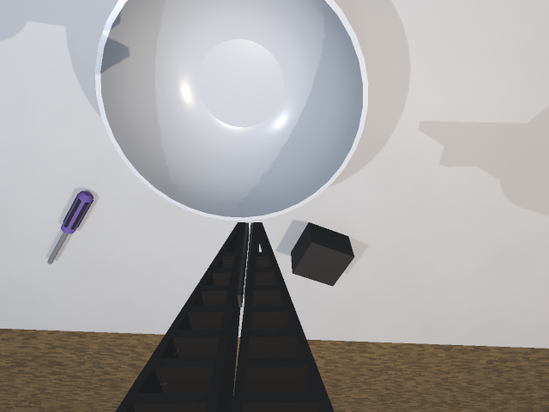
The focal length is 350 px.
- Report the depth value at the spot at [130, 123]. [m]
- 0.234 meters.
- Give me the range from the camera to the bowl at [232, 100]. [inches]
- 10.4 inches.
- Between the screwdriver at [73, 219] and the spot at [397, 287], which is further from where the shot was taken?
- The spot at [397, 287].
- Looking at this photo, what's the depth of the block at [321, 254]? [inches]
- 12.4 inches.
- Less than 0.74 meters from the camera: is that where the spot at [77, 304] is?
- Yes.
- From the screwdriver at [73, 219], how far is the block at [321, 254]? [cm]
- 22.1 centimeters.
